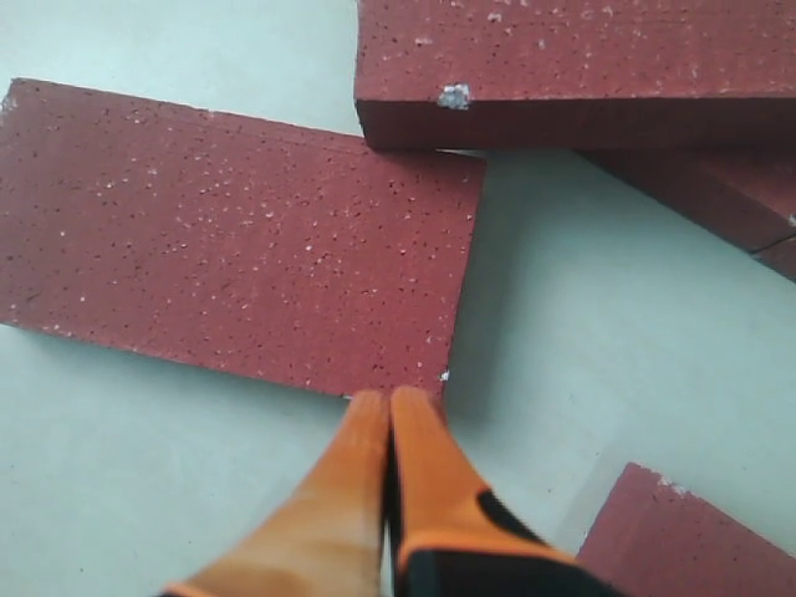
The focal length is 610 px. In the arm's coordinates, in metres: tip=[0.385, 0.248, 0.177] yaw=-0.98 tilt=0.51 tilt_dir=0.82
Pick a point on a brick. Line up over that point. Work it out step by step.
Brick: pixel (250, 248)
Going straight down, the gripper lands at: (435, 388)
Gap right in the image ≈ -0.082 m
Gap up in the image ≈ 0.063 m
Image right, in the arm's axes = (cos(yaw), sin(yaw)) = (cos(-0.98), sin(-0.98)) = (0.557, -0.830)
Image up, in the arm's axes = (-sin(yaw), cos(yaw)) = (0.830, 0.557)
Move = gap right · image right + gap up · image up = -0.082 · (0.557, -0.830) + 0.063 · (0.830, 0.557) = (0.007, 0.103) m
Target = tip + move = (0.385, 0.248) + (0.007, 0.103) = (0.392, 0.351) m
Distance to move = √(0.007² + 0.103²) = 0.103 m
Lined up already (within 0.02 m)? 0.103 ≥ 0.02, so no
